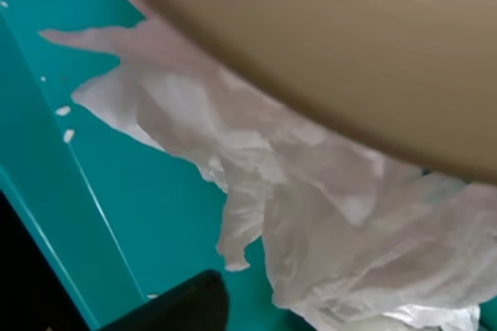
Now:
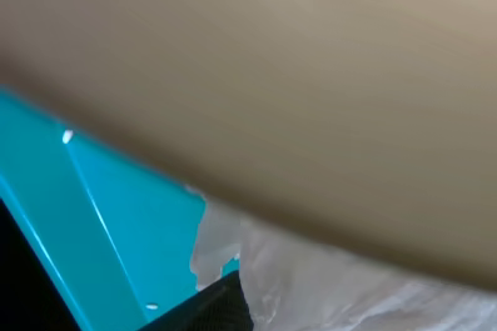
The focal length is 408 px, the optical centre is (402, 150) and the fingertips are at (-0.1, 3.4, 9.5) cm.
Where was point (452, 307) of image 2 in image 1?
[445, 262]
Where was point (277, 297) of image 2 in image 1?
[296, 259]
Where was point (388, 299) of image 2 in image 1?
[388, 253]
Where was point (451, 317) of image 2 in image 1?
[444, 272]
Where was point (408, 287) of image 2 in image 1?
[405, 243]
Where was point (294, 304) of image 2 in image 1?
[310, 264]
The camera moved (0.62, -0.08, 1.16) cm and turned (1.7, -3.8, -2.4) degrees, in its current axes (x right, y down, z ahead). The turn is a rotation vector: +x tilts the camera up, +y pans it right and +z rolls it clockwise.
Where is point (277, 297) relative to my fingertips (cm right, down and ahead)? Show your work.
Match in image 1: (296, 259)
Lens distortion: small
With the camera's turn undone = (296, 259) rotated by (-1.7, 3.8, 2.4) degrees = (319, 266)
Parallax in x = 319 - 277 = 42 px
Pixels from centre = 319 - 402 = -83 px
Depth = (focal length · move right - pixels from centre · move ahead) / parallax = (408 · 0.62 - (-83) · 1.16) / 42 = (252.96 - (-96.28)) / 42 = 349.24 / 42 = 8.3 cm
Right of the camera = (x - centre x) · depth / focal length = (277 - 402) · 8.3 / 408 = -2.5 cm
Down from the camera = (y - centre y) · depth / focal length = (297 - 150) · 8.3 / 408 = 3.0 cm
Offset = (right, down, depth) - fingertips = (-2.5, 3.0, 8.3) - (-0.1, 3.4, 9.5) = (-2.4, -0.4, -1.2) cm
Between the fingers? maybe
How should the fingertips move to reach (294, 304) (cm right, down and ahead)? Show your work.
Match in image 1: (310, 264)
Lens distortion: small
With the camera's turn undone = (310, 264) rotated by (-1.7, 3.8, 2.4) degrees = (332, 272)
Parallax in x = 332 - 294 = 38 px
Pixels from centre = 332 - 402 = -70 px
Depth = (focal length · move right - pixels from centre · move ahead) / parallax = (408 · 0.62 - (-70) · 1.16) / 38 = (252.96 - (-81.2)) / 38 = 334.16 / 38 = 8.8 cm
Right of the camera = (x - centre x) · depth / focal length = (294 - 402) · 8.8 / 408 = -2.3 cm
Down from the camera = (y - centre y) · depth / focal length = (304 - 150) · 8.8 / 408 = 3.3 cm
Offset = (right, down, depth) - fingertips = (-2.3, 3.3, 8.8) - (-0.1, 3.4, 9.5) = (-2.2, -0.1, -0.7) cm
Between the fingers? maybe
